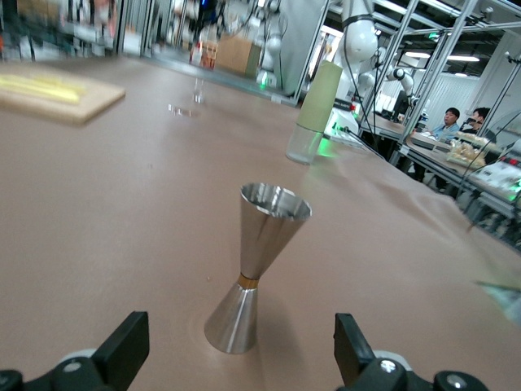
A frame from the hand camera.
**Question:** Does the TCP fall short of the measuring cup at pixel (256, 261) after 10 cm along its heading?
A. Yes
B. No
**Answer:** B

